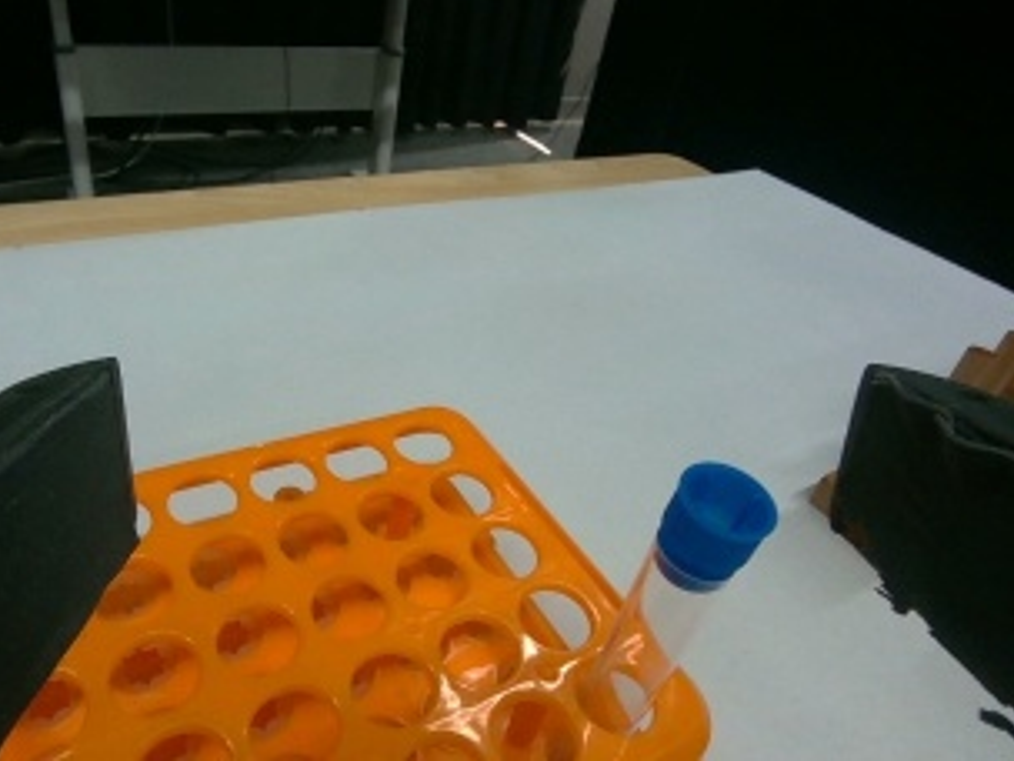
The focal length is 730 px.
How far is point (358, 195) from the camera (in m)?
0.538
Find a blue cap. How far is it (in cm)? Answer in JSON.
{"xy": [722, 515], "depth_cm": 12.1}
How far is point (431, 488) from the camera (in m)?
0.209
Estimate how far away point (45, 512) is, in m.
0.070
